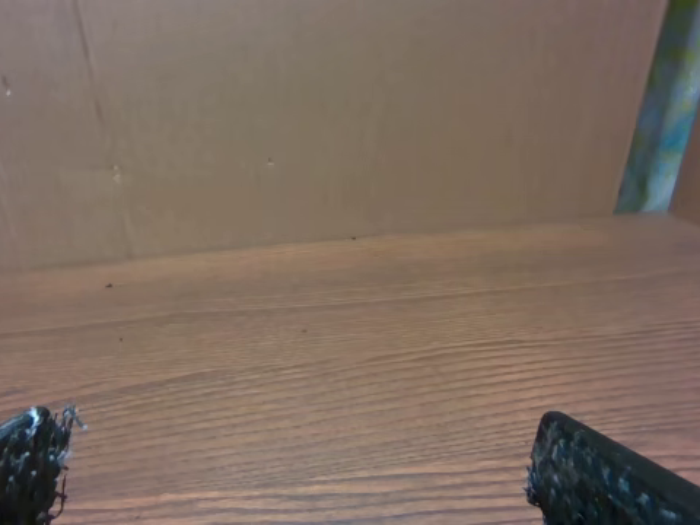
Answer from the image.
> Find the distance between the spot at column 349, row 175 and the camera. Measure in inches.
Maybe 23.9 inches.
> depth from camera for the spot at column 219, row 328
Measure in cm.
It's roughly 45.2 centimetres from the lens.
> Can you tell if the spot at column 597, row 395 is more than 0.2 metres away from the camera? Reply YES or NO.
YES.
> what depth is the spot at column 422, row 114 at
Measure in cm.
58.9 centimetres from the camera.
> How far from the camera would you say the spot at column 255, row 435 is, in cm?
Its depth is about 33.2 centimetres.
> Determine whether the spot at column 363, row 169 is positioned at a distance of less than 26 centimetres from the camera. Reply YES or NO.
NO.
